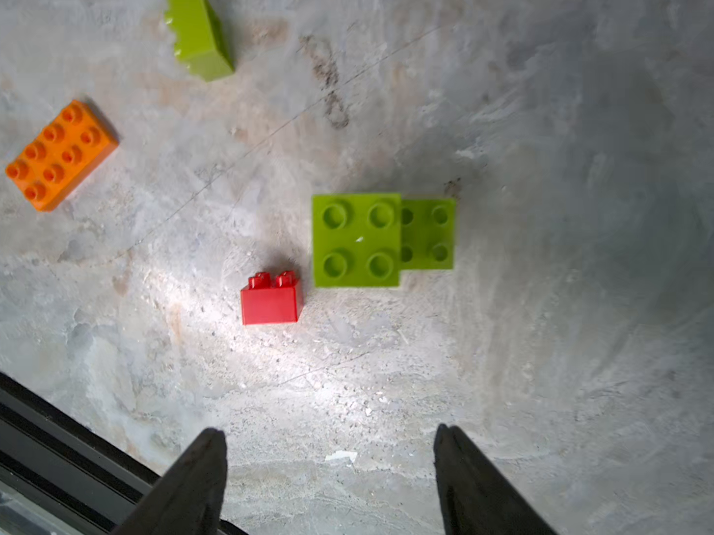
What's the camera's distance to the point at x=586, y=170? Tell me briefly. Depth: 22.5 cm.
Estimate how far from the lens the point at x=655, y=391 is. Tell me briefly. Looks like 25.3 cm.
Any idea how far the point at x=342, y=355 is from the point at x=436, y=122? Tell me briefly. Around 15.3 cm.
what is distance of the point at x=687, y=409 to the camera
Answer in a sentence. That's 25.8 cm.
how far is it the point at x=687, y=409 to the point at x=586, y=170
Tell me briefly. roughly 17.4 cm
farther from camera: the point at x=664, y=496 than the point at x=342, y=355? Yep
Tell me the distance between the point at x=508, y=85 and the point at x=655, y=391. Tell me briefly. About 21.9 cm.
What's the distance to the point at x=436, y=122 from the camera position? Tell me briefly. Somewhere near 21.1 cm.
